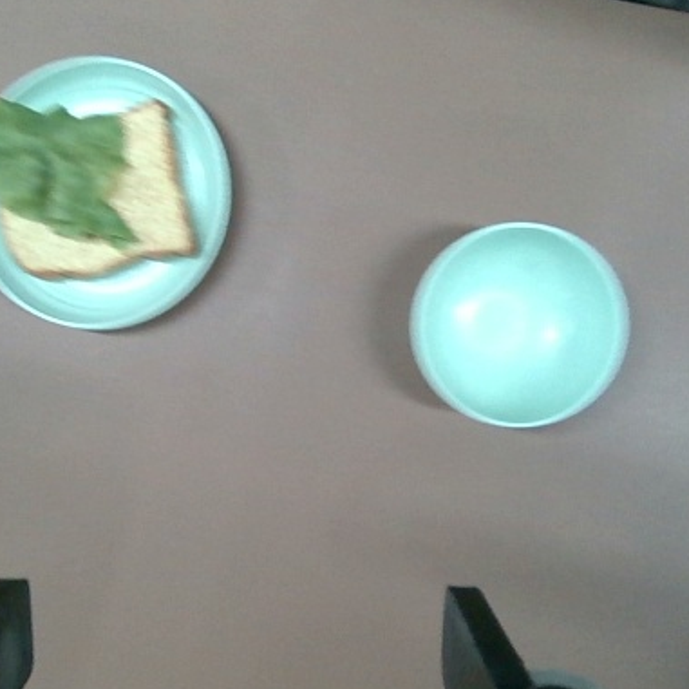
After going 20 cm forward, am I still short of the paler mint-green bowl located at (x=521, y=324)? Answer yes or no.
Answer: yes
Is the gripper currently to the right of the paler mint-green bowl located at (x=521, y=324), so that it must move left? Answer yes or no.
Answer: no
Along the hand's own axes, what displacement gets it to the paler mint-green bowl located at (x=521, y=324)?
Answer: 18.2 cm to the right / 5.7 cm up / 34.5 cm forward
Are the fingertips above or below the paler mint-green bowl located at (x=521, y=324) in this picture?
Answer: below
